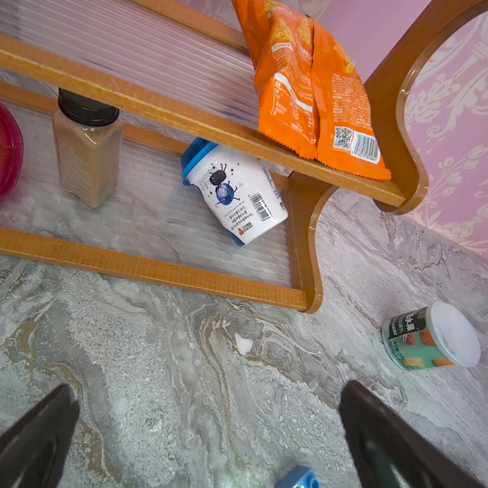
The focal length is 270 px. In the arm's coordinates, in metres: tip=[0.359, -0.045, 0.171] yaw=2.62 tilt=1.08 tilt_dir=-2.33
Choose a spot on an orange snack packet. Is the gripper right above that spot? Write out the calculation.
Orange snack packet: pixel (275, 29)
Going straight down, the gripper lands at: (130, 411)
Error right in the picture ≈ 0.035 m
Error up in the picture ≈ 0.207 m
Picture right, in the arm's axes = (cos(yaw), sin(yaw)) = (cos(2.62), sin(2.62)) = (-0.867, 0.498)
Picture up, in the arm's axes = (-sin(yaw), cos(yaw)) = (-0.498, -0.867)
Move = error right * picture right + error up * picture up = 0.035 * (-0.867, 0.498) + 0.207 * (-0.498, -0.867) = (-0.133, -0.162) m
New position = tip + move = (0.359, -0.045) + (-0.133, -0.162) = (0.226, -0.207) m
Distance to move = sqrt((-0.133)^2 + (-0.162)^2) = 0.210 m
Lined up (within 0.02 m)? 0.210 >= 0.02, so no
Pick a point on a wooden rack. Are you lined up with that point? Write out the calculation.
Wooden rack: pixel (303, 194)
Going straight down, the gripper lands at: (130, 411)
Error right in the picture ≈ 0.181 m
Error up in the picture ≈ 0.232 m
Picture right, in the arm's axes = (cos(yaw), sin(yaw)) = (cos(2.62), sin(2.62)) = (-0.867, 0.498)
Picture up, in the arm's axes = (-sin(yaw), cos(yaw)) = (-0.498, -0.867)
Move = error right * picture right + error up * picture up = 0.181 * (-0.867, 0.498) + 0.232 * (-0.498, -0.867) = (-0.272, -0.111) m
New position = tip + move = (0.359, -0.045) + (-0.272, -0.111) = (0.087, -0.156) m
Distance to move = sqrt((-0.272)^2 + (-0.111)^2) = 0.294 m
Lined up (within 0.02 m)? 0.294 >= 0.02, so no
